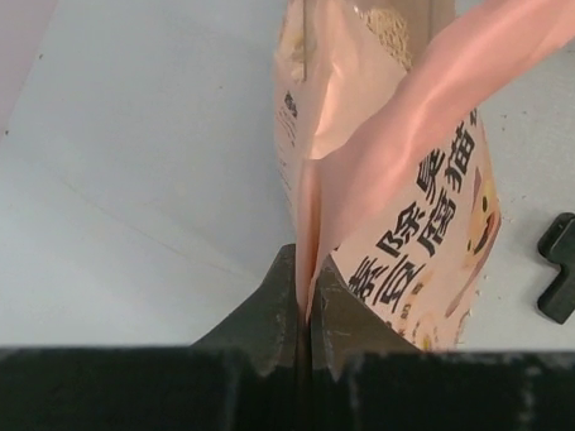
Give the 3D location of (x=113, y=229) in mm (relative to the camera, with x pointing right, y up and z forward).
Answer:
(-171, -13, 494)

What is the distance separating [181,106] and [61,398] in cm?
45.4

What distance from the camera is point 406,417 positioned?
32 millimetres

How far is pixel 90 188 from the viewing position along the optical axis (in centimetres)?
50.6

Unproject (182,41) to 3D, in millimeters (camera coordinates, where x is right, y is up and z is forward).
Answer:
(-100, 166, 465)

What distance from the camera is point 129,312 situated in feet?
1.593

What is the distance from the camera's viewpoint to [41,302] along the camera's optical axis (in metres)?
0.529

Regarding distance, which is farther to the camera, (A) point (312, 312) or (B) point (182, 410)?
(A) point (312, 312)

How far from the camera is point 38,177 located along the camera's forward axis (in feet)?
1.747

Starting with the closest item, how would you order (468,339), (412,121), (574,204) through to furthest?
(412,121)
(574,204)
(468,339)

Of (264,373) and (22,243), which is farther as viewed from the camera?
(22,243)

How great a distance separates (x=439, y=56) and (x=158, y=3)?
0.454 metres

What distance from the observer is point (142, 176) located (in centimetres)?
48.2

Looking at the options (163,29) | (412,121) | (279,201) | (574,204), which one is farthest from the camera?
(163,29)

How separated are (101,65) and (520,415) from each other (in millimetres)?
539

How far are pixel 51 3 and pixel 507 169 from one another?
0.487 metres

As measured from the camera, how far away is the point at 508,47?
0.287ft

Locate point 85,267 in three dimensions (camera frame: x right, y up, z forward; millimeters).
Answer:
(-202, -51, 507)

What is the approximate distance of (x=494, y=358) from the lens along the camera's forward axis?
0.034 meters

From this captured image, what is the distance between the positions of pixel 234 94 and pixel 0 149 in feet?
0.962

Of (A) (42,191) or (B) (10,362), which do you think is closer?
(B) (10,362)

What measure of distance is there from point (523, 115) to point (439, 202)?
0.667 ft

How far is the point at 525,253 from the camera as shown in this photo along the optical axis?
35.2 centimetres
